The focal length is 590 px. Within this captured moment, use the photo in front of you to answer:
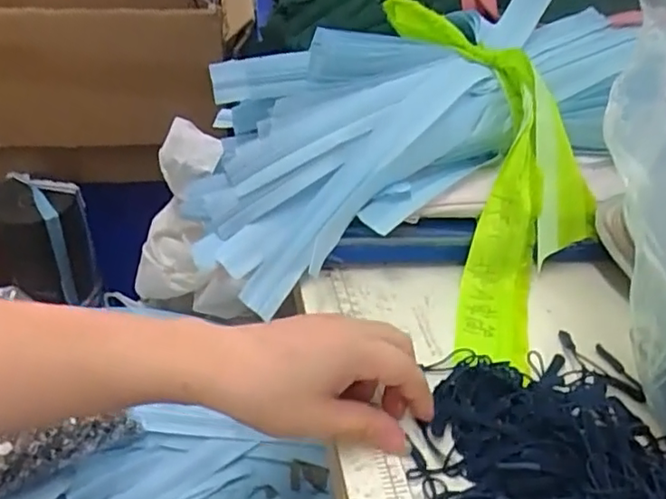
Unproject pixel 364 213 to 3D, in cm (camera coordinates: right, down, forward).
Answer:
(2.5, -2.9, 48.1)

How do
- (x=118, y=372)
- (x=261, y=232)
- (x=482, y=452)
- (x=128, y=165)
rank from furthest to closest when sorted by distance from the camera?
(x=128, y=165) → (x=261, y=232) → (x=482, y=452) → (x=118, y=372)

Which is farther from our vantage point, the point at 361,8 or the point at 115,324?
the point at 361,8

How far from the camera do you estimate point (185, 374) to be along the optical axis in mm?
328

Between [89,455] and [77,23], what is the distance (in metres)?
0.581

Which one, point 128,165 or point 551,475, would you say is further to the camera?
point 128,165

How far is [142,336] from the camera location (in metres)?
0.337

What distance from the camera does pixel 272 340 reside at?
0.336m

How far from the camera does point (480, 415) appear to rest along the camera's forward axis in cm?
37.6

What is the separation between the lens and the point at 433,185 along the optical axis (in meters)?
0.502

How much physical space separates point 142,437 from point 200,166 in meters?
0.287

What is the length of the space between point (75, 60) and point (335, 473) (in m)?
0.737

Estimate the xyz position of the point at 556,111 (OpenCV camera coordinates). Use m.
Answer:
(0.199, -0.123, 0.528)

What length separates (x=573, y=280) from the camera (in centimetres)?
50.9

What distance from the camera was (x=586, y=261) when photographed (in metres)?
0.527

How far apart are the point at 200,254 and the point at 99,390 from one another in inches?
6.87

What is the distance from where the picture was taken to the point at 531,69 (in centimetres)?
54.6

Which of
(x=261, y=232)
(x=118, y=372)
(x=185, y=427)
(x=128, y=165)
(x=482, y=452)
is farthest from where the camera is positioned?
(x=128, y=165)

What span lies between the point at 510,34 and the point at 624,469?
402mm

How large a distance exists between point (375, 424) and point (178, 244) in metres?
0.380

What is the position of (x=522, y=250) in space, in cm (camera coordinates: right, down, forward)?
(15.8, 0.1, 49.7)

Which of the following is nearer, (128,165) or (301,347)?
(301,347)

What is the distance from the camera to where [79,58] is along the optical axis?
84.6 cm
